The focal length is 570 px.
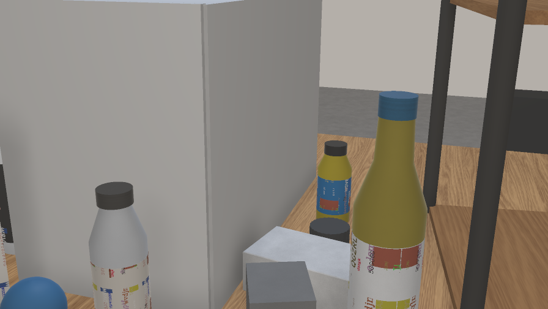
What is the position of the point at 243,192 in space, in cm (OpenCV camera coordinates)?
(-3.2, 3.9, 59.8)

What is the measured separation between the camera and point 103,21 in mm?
492

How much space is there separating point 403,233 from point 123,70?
10.79 inches

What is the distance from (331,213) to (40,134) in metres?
0.378

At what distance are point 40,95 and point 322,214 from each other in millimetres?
388

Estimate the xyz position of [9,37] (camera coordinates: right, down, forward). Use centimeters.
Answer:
(-24.3, -10.8, 52.6)

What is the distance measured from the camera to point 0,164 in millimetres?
640

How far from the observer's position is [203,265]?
0.534 metres

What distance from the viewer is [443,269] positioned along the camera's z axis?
25.57 inches

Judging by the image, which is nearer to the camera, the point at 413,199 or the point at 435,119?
the point at 413,199

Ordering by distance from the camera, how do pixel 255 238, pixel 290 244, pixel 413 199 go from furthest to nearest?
pixel 255 238 > pixel 290 244 > pixel 413 199

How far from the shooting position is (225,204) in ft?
1.810

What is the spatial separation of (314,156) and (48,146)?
460 mm

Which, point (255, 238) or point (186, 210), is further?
point (255, 238)

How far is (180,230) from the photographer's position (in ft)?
1.742

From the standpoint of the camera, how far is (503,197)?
866 mm

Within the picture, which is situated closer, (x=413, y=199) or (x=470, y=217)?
(x=413, y=199)

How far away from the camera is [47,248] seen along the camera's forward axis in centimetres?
58.7

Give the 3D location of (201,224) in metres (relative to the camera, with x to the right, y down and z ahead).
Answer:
(-0.066, 0.063, 0.522)

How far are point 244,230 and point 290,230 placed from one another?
54mm

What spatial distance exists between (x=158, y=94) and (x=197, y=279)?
0.178 metres

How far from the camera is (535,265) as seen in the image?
64.1 cm

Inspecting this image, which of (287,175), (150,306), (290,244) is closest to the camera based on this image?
(150,306)
